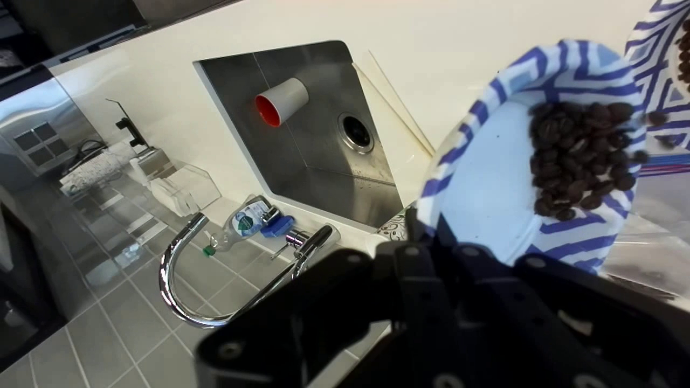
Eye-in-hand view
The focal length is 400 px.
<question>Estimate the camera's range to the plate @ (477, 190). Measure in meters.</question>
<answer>0.183</answer>
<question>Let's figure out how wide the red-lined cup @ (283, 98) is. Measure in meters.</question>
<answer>0.078</answer>
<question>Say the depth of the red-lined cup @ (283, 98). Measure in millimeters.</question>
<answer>960</answer>
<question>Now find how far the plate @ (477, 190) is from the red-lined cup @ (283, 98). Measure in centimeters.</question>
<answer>84.0</answer>
